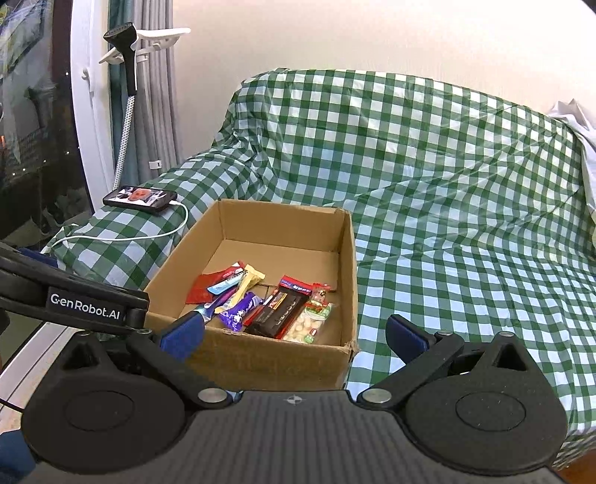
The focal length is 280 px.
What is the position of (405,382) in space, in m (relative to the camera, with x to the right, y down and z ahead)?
(0.028, 0.034, 0.062)

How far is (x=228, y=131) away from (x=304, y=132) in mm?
315

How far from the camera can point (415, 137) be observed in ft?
2.286

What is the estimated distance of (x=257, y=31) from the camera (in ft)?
2.562

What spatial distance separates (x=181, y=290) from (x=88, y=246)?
0.587ft

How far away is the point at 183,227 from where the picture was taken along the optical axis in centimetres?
51.4

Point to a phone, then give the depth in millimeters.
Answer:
[139, 197], 484 millimeters

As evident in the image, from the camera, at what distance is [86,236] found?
13.91 inches

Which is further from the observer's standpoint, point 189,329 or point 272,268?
point 272,268

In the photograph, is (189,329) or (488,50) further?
(488,50)

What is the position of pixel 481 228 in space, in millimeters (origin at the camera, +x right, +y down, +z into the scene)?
(522, -59, 656)

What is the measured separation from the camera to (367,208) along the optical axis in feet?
2.370

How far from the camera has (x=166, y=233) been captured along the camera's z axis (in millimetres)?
474

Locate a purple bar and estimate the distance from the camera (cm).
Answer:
(240, 309), 39.8 cm

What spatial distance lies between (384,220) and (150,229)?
0.564m

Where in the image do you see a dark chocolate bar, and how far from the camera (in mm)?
(277, 312), 417 mm

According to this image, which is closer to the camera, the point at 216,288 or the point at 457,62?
the point at 216,288

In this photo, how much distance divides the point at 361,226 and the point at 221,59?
834mm

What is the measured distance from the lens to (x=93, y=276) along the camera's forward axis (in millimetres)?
334

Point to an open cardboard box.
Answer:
[348,260]

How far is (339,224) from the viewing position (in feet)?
1.842
